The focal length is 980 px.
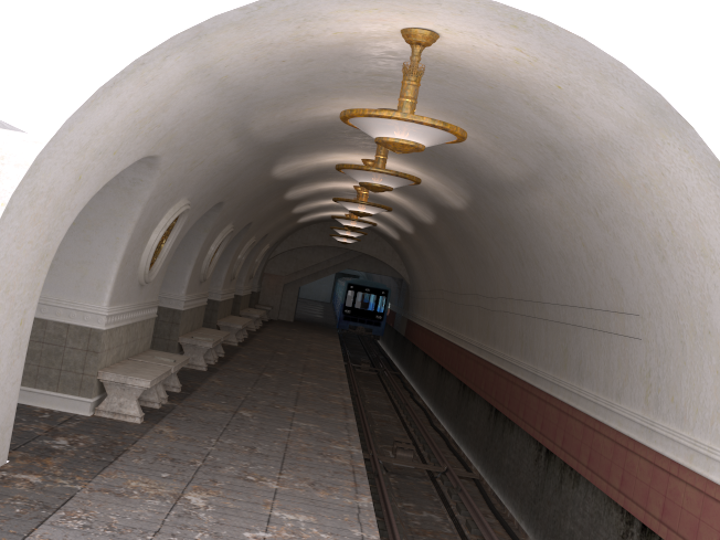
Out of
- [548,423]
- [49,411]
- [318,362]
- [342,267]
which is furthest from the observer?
[342,267]

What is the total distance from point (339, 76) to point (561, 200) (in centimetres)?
289

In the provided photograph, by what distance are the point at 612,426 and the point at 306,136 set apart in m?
5.55

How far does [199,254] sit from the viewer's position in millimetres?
16817

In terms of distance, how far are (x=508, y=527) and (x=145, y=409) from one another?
5.29 metres

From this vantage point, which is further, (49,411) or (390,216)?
(390,216)

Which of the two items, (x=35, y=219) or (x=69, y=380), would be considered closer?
(x=35, y=219)

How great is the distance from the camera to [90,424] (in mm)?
10261

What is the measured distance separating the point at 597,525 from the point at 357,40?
5917mm

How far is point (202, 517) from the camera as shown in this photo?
24.6 feet

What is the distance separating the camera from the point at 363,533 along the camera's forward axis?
7.95m

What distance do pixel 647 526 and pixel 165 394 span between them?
632 centimetres

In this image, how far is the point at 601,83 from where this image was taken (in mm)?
7157

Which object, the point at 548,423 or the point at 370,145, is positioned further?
the point at 370,145

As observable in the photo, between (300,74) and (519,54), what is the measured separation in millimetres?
2393

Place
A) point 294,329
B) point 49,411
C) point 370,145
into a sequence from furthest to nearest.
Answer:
point 294,329 > point 370,145 > point 49,411

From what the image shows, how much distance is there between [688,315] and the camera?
8404 millimetres

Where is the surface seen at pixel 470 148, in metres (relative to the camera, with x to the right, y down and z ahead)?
(1.34, -1.47, 11.94)

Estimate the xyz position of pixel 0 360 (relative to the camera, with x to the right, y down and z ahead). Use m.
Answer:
(-2.75, 0.69, 7.36)

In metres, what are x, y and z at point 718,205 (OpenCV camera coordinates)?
(2.51, -0.45, 7.03)

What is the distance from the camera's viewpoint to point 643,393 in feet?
31.7

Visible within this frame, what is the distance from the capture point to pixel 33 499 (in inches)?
279

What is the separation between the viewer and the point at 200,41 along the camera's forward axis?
689cm
